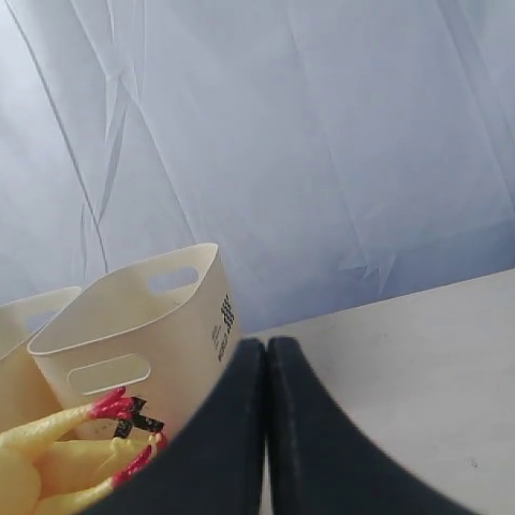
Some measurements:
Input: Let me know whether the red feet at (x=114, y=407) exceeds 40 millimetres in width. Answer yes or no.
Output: No
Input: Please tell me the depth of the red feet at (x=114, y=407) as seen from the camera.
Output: Maybe 15.9 inches.
